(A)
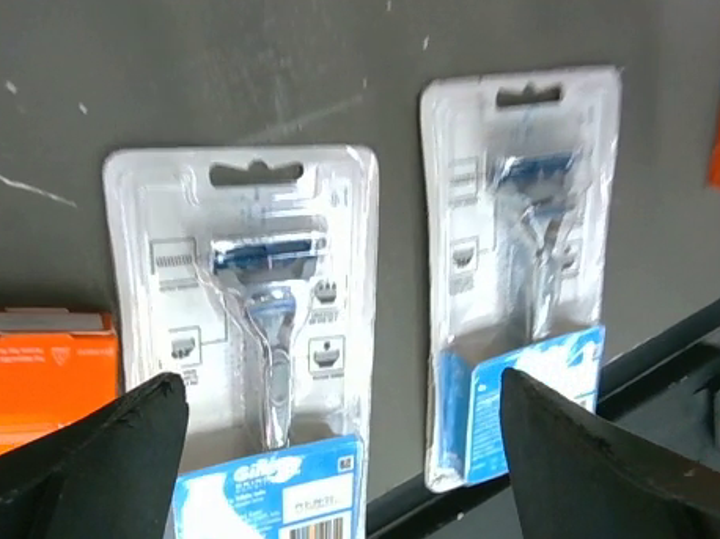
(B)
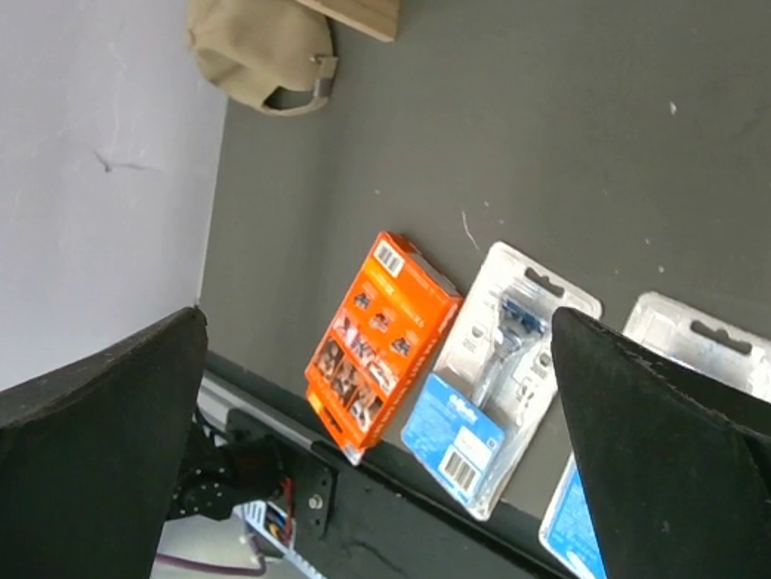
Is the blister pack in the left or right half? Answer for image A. right
